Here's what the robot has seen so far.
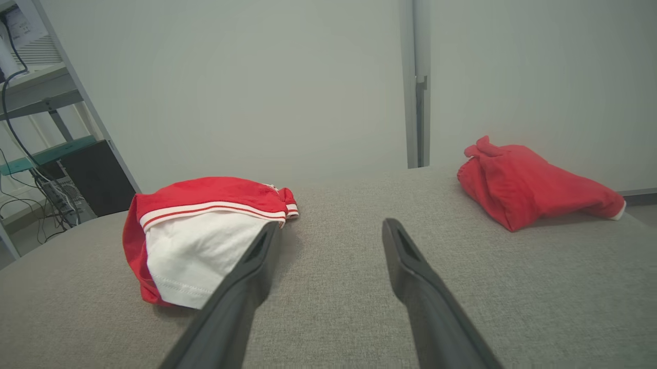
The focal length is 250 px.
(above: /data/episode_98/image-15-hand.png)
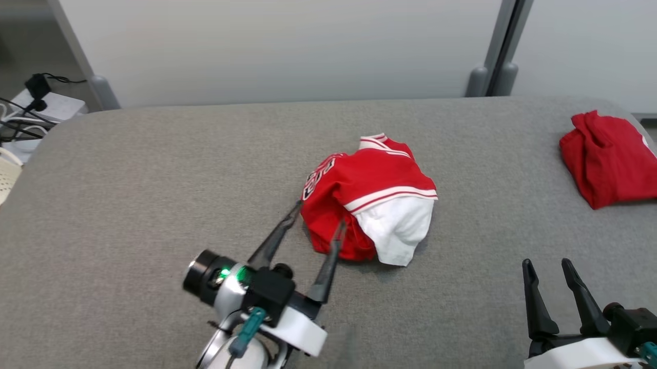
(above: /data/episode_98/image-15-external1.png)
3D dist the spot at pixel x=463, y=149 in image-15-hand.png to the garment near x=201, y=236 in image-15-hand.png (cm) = 75
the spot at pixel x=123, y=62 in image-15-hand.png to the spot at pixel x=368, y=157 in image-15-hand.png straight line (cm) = 76
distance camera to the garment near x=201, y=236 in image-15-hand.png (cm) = 23
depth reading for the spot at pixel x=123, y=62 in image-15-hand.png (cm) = 71
